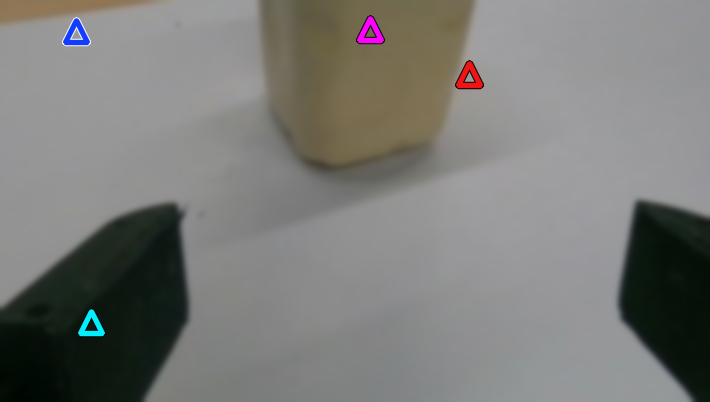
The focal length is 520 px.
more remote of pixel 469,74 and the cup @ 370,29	pixel 469,74
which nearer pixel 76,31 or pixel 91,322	pixel 91,322
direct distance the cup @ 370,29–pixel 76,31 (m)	0.234
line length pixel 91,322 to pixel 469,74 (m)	0.298
